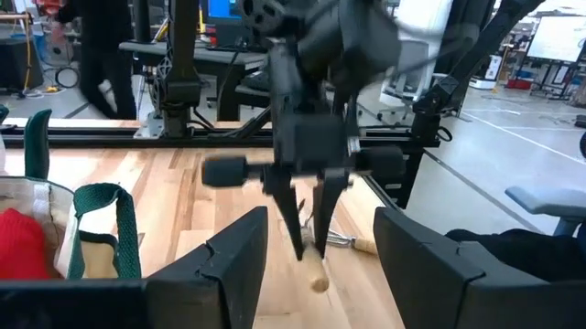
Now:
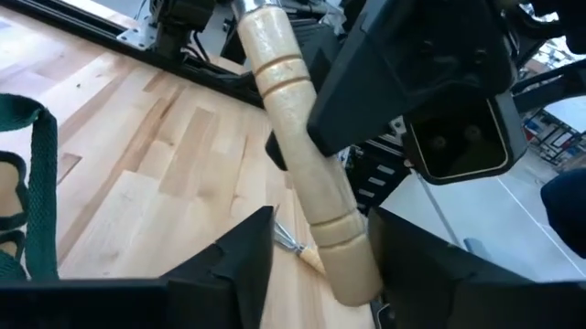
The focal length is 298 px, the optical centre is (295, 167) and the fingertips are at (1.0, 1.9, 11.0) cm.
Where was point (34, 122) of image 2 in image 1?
[116, 202]
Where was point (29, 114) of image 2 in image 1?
[112, 196]
